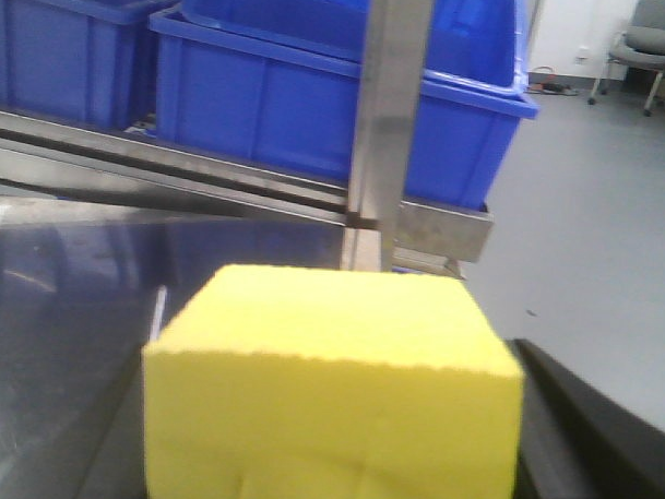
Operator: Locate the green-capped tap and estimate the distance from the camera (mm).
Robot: I can't tell, because I don't see any green-capped tap.
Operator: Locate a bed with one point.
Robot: No bed in view, so I can't say.
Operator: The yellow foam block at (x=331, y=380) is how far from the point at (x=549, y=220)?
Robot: approx. 2475 mm
